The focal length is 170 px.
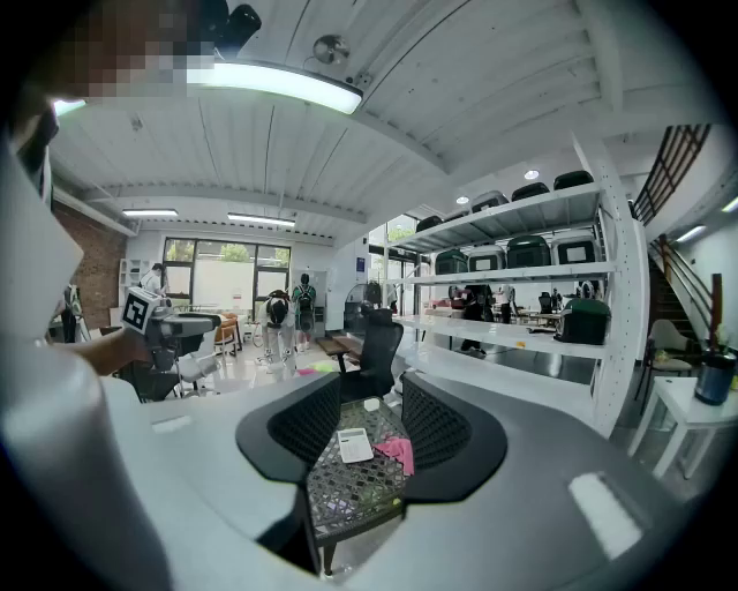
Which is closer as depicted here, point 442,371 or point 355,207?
point 442,371

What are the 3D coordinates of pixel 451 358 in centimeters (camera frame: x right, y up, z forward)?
(83.3, -71.7, 160.8)

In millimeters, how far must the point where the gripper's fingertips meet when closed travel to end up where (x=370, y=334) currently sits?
1746

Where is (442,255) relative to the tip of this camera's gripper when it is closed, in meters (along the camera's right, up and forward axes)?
(0.672, 0.356, 1.406)

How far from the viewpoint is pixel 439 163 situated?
165.8 cm

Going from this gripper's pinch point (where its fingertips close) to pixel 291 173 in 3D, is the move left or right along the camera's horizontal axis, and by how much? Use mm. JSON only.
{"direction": "left", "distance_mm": 1068}

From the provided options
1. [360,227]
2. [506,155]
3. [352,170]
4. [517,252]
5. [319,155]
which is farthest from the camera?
[360,227]

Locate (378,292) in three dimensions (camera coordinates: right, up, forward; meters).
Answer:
(0.277, -0.129, 5.466)

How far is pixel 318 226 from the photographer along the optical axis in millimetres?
4061

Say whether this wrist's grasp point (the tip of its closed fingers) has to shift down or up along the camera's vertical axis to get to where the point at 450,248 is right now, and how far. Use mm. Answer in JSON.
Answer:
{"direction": "up", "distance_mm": 535}

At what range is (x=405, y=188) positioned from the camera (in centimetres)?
235.2

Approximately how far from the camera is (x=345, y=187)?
2398 millimetres

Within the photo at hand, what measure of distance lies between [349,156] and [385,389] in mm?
2517

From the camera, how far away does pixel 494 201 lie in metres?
1.085

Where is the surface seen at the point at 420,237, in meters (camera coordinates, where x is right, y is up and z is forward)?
(0.473, 0.483, 1.559)

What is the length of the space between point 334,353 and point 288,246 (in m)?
3.977

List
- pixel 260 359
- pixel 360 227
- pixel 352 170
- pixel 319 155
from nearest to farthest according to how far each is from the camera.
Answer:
pixel 319 155, pixel 352 170, pixel 260 359, pixel 360 227

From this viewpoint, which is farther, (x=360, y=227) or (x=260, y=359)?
(x=360, y=227)

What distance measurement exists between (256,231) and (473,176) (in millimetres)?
4643

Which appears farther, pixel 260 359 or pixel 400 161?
pixel 260 359

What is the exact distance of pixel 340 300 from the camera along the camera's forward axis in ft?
16.231

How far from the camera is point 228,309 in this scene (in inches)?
144.61

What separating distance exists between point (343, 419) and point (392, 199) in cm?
288.0

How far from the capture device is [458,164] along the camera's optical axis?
1612 millimetres

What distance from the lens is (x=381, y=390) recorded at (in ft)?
4.321

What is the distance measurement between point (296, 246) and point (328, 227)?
3.613 ft

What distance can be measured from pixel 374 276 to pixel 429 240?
13.769 ft
